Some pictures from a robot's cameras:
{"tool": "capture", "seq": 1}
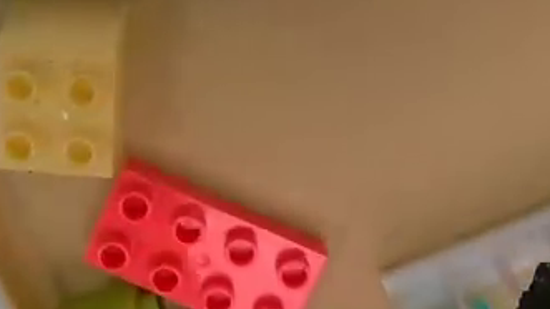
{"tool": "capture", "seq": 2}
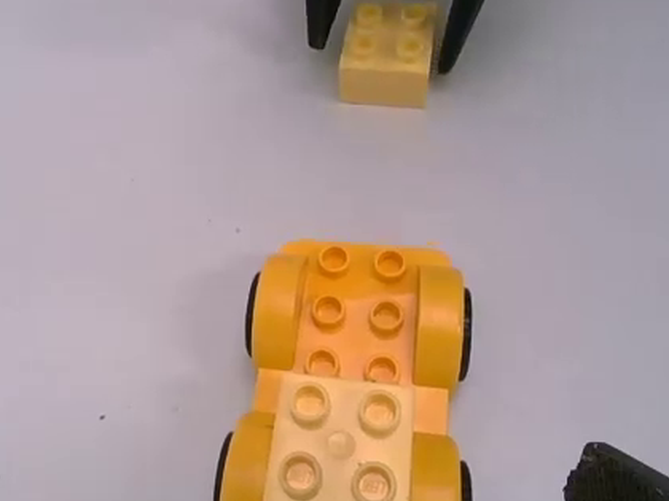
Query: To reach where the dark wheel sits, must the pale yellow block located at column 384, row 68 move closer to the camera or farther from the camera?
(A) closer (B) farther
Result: A
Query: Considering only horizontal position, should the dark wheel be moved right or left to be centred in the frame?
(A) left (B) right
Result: A
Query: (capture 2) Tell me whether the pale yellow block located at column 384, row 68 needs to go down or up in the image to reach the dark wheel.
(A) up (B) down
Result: B
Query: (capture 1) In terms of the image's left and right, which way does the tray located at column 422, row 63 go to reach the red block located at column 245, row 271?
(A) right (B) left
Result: B
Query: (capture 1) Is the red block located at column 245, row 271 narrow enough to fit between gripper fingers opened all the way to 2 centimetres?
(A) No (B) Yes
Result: A
